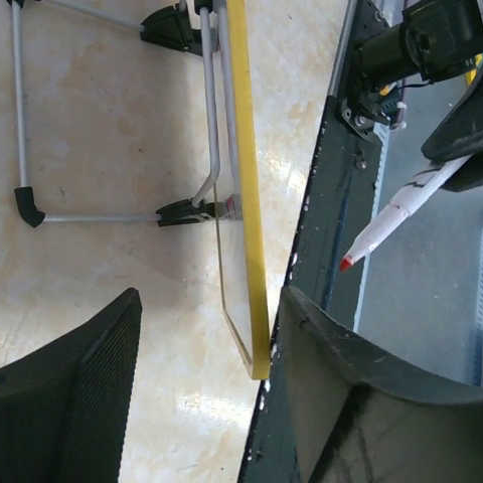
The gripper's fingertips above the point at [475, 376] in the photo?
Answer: Yes.
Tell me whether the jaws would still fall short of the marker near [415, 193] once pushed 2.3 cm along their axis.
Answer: Yes.
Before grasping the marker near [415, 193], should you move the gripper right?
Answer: Yes.
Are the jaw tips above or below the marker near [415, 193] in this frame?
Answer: Below.
